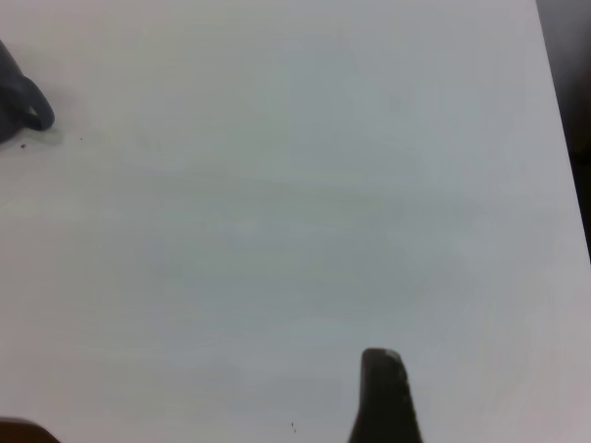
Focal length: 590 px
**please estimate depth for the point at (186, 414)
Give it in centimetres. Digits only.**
44.5

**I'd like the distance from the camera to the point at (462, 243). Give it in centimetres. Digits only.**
52.9

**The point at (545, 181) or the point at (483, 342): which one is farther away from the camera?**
point at (545, 181)

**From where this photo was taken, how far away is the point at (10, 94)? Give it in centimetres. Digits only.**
50.9

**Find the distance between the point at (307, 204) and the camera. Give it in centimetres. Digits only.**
54.1

